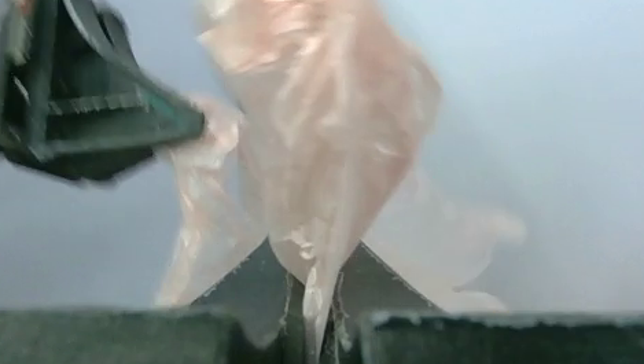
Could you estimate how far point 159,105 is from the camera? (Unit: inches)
11.3in

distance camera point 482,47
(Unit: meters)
0.746m

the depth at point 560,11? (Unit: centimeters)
66.2cm

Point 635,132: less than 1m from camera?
Yes

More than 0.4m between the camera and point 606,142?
Yes

